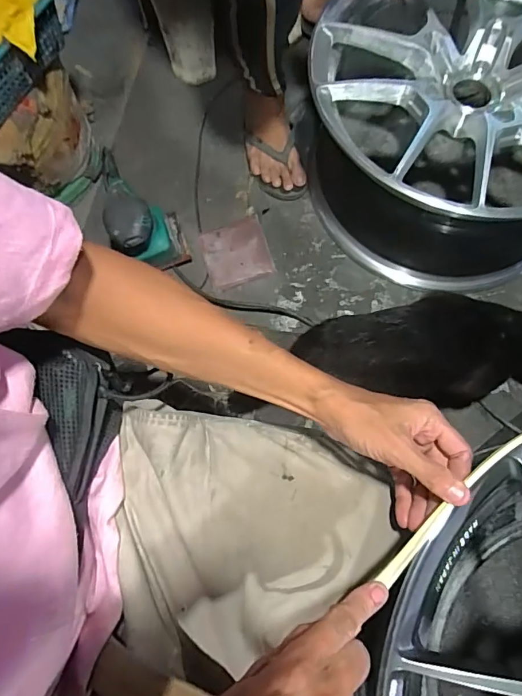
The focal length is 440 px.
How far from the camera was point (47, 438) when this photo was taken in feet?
1.198

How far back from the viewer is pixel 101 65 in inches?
43.57

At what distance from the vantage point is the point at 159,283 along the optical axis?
36.1 centimetres

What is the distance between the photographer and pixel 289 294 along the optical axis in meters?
0.815

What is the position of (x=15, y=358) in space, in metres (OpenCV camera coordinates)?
(-0.177, 0.007, 0.350)

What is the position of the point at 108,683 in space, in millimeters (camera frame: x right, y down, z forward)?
(-118, 264, 366)

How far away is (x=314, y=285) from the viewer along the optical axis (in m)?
0.815

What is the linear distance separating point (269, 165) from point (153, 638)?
2.539 ft

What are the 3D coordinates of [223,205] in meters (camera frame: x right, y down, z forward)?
(-0.069, -0.282, 0.897)

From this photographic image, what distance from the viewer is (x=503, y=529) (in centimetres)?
54.1

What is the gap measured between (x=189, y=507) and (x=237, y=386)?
0.373ft

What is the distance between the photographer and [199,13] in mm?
902

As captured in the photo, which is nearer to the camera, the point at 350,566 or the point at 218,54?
the point at 350,566

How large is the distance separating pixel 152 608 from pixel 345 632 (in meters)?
0.186

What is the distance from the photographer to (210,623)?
1.313 feet

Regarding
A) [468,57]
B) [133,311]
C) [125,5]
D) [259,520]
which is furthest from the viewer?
[125,5]

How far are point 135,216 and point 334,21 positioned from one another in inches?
17.42

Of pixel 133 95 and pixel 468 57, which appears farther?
pixel 133 95

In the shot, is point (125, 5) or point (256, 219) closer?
point (256, 219)

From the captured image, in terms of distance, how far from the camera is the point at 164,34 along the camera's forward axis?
942 mm

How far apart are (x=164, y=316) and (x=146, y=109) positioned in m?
0.802

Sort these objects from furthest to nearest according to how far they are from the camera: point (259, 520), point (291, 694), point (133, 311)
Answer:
point (259, 520)
point (133, 311)
point (291, 694)

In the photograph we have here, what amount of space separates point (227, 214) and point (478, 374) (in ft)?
1.830
